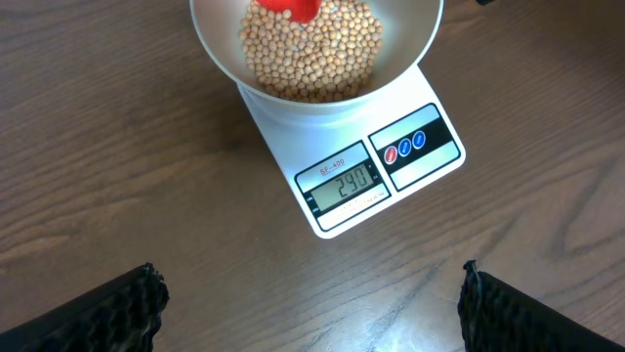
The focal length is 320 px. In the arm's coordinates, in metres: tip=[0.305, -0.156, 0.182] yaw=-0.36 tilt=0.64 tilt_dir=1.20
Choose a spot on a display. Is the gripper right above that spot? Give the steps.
Display: pixel (354, 181)
Going straight down, the gripper lands at: (312, 254)
Error right in the image ≈ 0.036 m
Error up in the image ≈ 0.061 m
Image right, in the arm's axes = (cos(yaw), sin(yaw)) = (cos(-0.36), sin(-0.36)) = (0.936, -0.352)
Image up, in the arm's axes = (-sin(yaw), cos(yaw)) = (0.352, 0.936)
Move = error right × image right + error up × image up = 0.036 × (0.936, -0.352) + 0.061 × (0.352, 0.936) = (0.055, 0.044) m
New position = tip + move = (0.305, -0.156) + (0.055, 0.044) = (0.360, -0.112) m
Length of the move = √(0.055² + 0.044²) = 0.070 m
Lined up (within 0.02 m)? 0.070 ≥ 0.02, so no
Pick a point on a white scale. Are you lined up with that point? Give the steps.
White scale: pixel (358, 157)
Going straight down, the gripper lands at: (312, 254)
Error right in the image ≈ 0.039 m
Error up in the image ≈ 0.082 m
Image right, in the arm's axes = (cos(yaw), sin(yaw)) = (cos(-0.36), sin(-0.36)) = (0.936, -0.352)
Image up, in the arm's axes = (-sin(yaw), cos(yaw)) = (0.352, 0.936)
Move = error right × image right + error up × image up = 0.039 × (0.936, -0.352) + 0.082 × (0.352, 0.936) = (0.065, 0.063) m
New position = tip + move = (0.305, -0.156) + (0.065, 0.063) = (0.370, -0.093) m
Length of the move = √(0.065² + 0.063²) = 0.091 m
Lined up (within 0.02 m)? 0.091 ≥ 0.02, so no
